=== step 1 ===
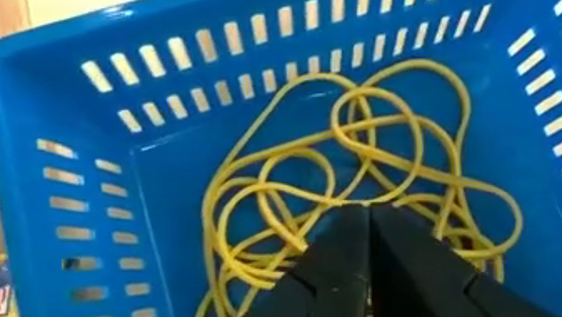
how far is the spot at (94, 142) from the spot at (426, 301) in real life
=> 0.110 meters
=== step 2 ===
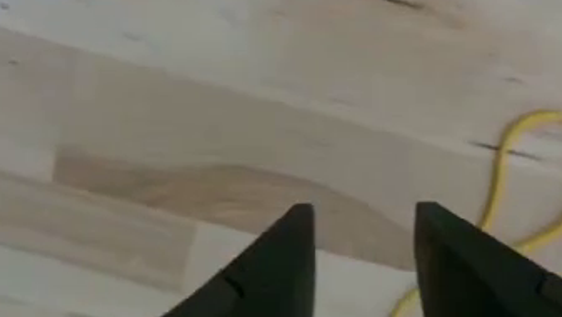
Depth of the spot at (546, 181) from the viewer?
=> 0.174 meters
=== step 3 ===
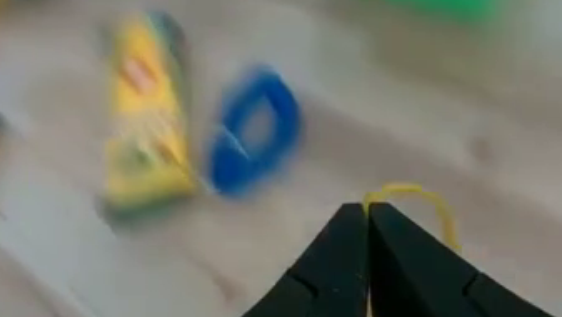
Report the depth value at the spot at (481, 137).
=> 0.224 meters
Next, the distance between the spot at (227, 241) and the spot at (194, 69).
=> 0.095 meters
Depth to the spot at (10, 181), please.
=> 0.288 meters
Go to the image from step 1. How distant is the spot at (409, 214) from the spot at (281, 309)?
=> 0.102 meters
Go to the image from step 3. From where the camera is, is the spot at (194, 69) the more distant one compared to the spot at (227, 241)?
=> yes
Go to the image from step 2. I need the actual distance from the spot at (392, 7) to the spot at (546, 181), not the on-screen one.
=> 0.077 meters
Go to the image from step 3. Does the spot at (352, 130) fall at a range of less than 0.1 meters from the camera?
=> no
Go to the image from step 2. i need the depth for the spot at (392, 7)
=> 0.159 meters
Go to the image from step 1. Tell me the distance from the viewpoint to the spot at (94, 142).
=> 0.150 meters
